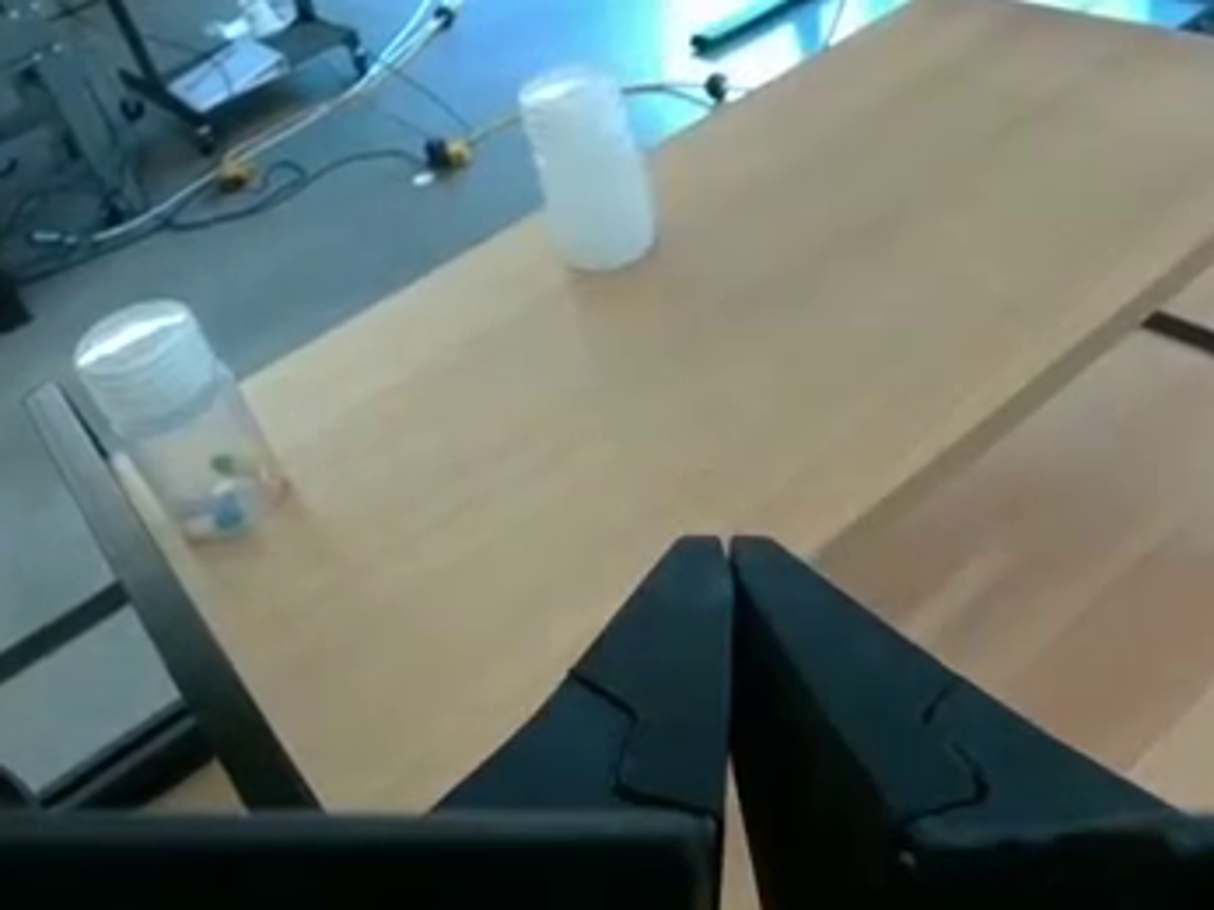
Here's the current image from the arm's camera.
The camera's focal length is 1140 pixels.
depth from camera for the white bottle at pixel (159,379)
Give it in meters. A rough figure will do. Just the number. 0.30
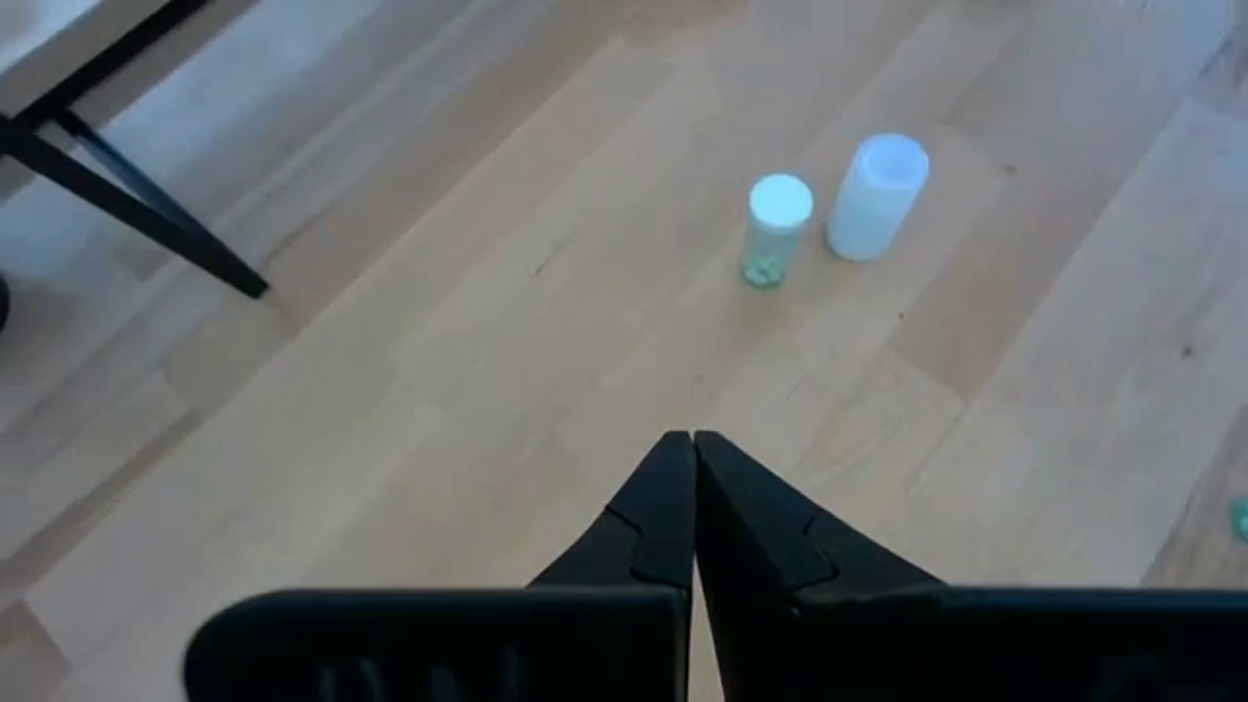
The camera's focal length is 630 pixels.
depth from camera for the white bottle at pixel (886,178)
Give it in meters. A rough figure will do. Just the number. 0.27
